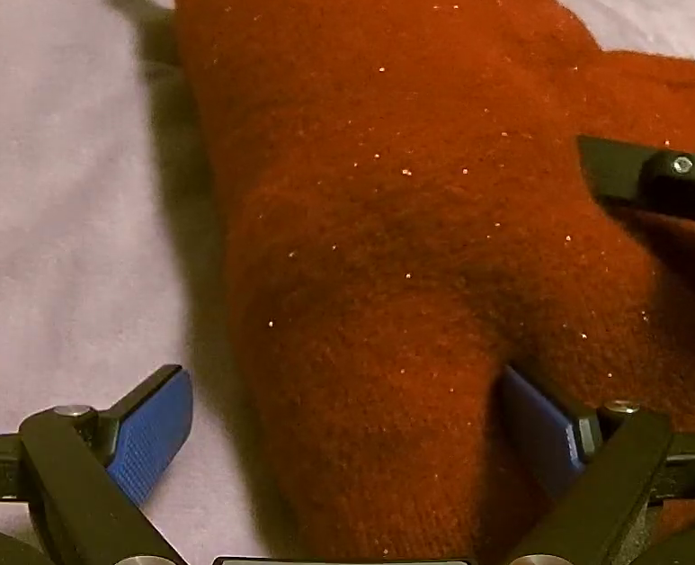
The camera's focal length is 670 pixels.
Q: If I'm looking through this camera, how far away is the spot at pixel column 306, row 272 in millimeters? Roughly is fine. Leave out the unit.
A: 151
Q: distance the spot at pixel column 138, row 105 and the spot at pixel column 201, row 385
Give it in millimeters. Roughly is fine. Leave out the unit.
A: 116
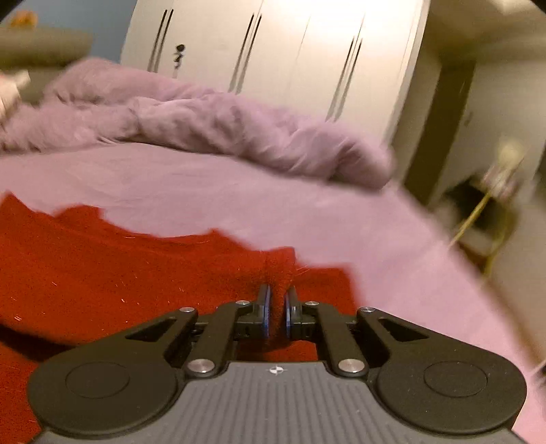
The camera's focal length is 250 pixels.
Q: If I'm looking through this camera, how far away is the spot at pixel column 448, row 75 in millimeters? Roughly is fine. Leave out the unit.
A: 2417
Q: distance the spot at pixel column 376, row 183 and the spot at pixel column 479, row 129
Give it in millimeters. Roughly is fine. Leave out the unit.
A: 2266
